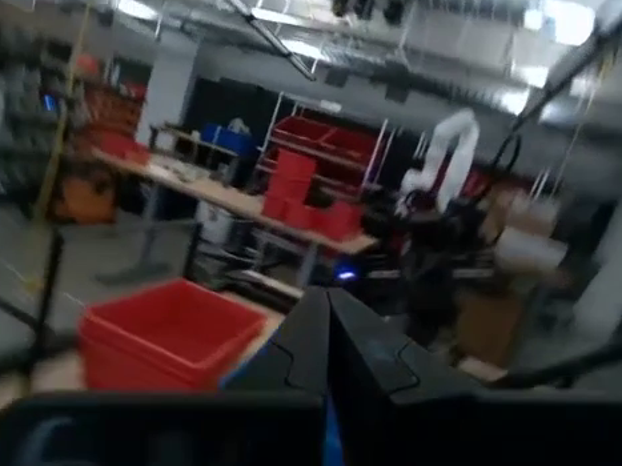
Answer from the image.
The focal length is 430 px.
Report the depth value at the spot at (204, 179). about 10.4 ft
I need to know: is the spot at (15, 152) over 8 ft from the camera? yes
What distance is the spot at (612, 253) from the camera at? about 13.6 ft
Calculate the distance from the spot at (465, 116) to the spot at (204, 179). about 6.0 ft
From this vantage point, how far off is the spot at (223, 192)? about 9.7 ft
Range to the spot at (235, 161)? about 16.1 ft
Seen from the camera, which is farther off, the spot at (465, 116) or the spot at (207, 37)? the spot at (207, 37)
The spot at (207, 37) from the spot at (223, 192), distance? about 9.3 ft
